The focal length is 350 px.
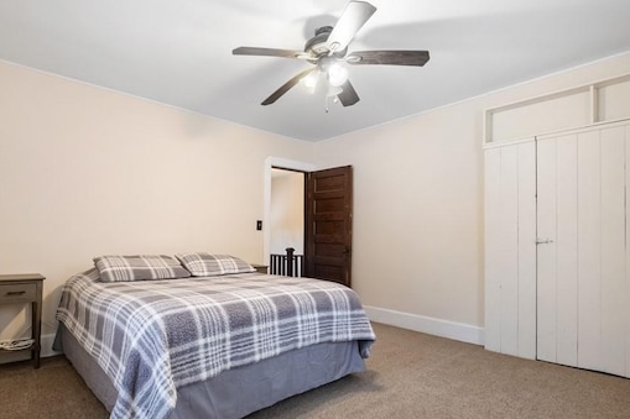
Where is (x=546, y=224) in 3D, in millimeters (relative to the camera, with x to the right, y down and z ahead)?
(1962, 140, 3168)

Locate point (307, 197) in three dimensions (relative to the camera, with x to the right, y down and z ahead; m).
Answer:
(-0.14, -0.17, 5.20)

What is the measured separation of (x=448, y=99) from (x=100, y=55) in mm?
3271

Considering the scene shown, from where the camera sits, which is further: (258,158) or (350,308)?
(258,158)

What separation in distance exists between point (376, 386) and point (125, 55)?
3170mm

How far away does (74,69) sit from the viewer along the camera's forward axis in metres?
2.90

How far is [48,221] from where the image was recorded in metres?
2.84

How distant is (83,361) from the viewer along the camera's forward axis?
7.03ft

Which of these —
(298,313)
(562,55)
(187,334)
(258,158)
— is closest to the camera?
(187,334)

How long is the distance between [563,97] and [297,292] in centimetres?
293

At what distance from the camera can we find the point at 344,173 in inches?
187

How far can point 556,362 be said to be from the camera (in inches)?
119

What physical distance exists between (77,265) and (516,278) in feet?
13.1

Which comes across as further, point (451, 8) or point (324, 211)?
point (324, 211)

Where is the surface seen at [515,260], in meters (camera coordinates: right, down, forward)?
(1.79, 0.47, 3.29)

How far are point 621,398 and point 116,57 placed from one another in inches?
172

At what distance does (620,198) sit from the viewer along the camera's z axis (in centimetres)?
287

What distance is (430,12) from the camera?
7.85 feet

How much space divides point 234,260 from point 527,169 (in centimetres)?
284

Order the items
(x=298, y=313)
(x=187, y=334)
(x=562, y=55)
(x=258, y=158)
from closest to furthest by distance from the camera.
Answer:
(x=187, y=334) → (x=298, y=313) → (x=562, y=55) → (x=258, y=158)

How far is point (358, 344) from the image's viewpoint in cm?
257

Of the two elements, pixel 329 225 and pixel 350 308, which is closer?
pixel 350 308

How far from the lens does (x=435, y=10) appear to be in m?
2.37
